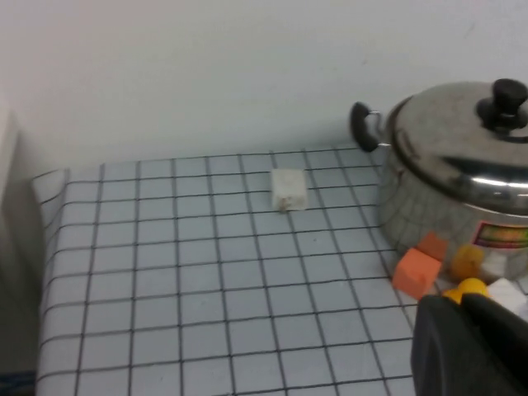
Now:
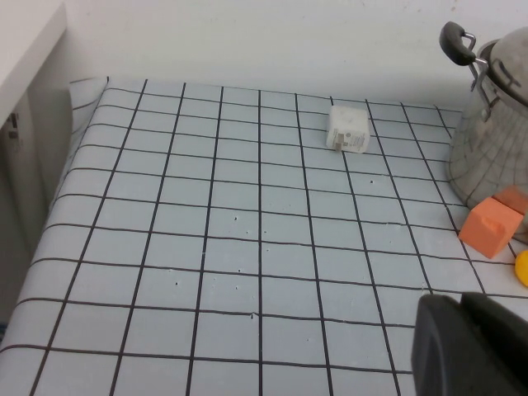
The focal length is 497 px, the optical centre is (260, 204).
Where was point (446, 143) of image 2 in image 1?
[375, 185]
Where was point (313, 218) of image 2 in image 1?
[269, 288]
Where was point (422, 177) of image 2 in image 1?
[358, 226]
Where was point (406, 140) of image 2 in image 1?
[341, 188]
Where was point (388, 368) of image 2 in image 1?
out of view
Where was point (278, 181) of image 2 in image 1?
[235, 256]
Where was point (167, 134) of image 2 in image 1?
[130, 224]
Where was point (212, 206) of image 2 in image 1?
[181, 293]
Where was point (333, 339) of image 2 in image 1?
out of view
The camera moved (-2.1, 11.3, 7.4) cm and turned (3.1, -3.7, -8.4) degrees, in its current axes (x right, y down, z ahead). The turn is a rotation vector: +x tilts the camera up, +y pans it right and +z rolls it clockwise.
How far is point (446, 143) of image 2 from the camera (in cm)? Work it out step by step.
In image 1: (375, 185)
Lens distortion: small
Without the rotation = (375, 185) rotated by (-3.1, 3.7, 8.4) degrees = (409, 231)
Disparity in y = 231 - 143 = 88 px
Pixels from centre = 231 - 204 = 27 px
Depth = (focal length * move down - pixels from centre * move ahead) / disparity = (497 * 11.3 - 27 * 7.4) / 88 = (5616.1 - 199.8) / 88 = 5416.3 / 88 = 61.5 cm
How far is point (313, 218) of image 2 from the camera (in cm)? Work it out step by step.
In image 1: (269, 288)
Lens distortion: small
Without the rotation = (269, 288) rotated by (-3.1, 3.7, 8.4) degrees = (287, 319)
Disparity in y = 319 - 218 = 101 px
Pixels from centre = 319 - 204 = 115 px
Depth = (focal length * move down - pixels from centre * move ahead) / disparity = (497 * 11.3 - 115 * 7.4) / 101 = (5616.1 - 851) / 101 = 4765.1 / 101 = 47.2 cm
